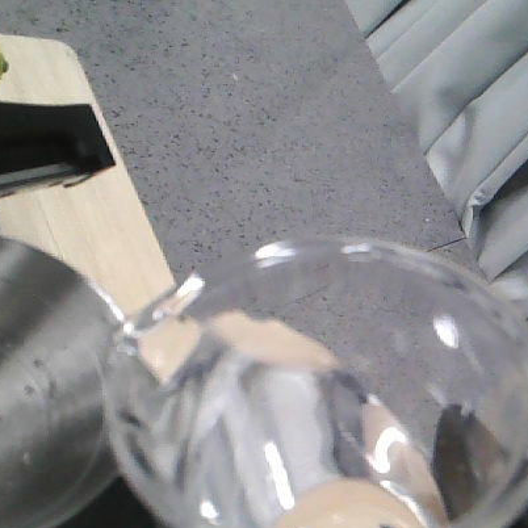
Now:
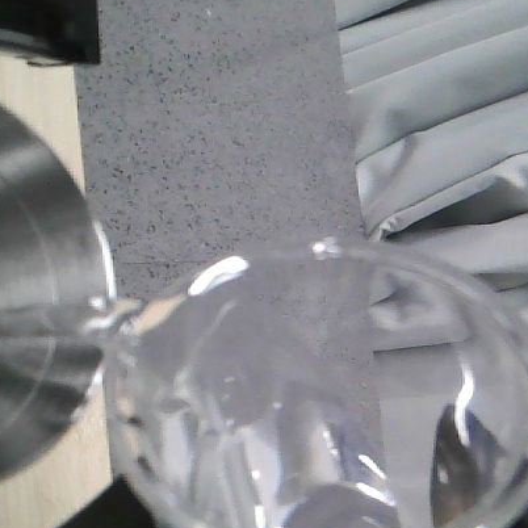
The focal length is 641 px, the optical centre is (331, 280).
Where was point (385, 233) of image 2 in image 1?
[476, 208]
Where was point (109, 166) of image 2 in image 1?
[189, 244]
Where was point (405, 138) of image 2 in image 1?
[463, 111]
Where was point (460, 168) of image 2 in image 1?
[526, 118]
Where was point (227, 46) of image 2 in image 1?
[262, 98]
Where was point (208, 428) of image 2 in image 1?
moved
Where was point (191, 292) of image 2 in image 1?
moved
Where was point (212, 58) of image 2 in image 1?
[250, 115]
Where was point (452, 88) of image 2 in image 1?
[491, 45]
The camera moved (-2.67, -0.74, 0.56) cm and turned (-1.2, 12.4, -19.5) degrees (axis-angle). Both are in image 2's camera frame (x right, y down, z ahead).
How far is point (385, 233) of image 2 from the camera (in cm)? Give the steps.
In image 1: (476, 208)
Lens distortion: small
With the camera's turn undone = (476, 208) rotated by (1.2, -12.4, 19.5) degrees = (355, 225)
Disparity in x = 355 - 385 = -30 px
Pixels from centre = 355 - 331 = 24 px
Depth = (focal length * move right - pixels from centre * move ahead) / disparity = (641 * (-2.67) - 24 * 0.56) / (-30) = (-1711.47 - 13.44) / (-30) = -1724.91 / (-30) = 57.5 cm
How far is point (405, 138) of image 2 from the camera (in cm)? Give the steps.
In image 1: (463, 111)
Lens distortion: small
With the camera's turn undone = (463, 111) rotated by (1.2, -12.4, 19.5) degrees = (375, 131)
Disparity in x = 375 - 405 = -30 px
Pixels from centre = 375 - 331 = 44 px
Depth = (focal length * move right - pixels from centre * move ahead) / disparity = (641 * (-2.67) - 44 * 0.56) / (-30) = (-1711.47 - 24.64) / (-30) = -1736.11 / (-30) = 57.9 cm
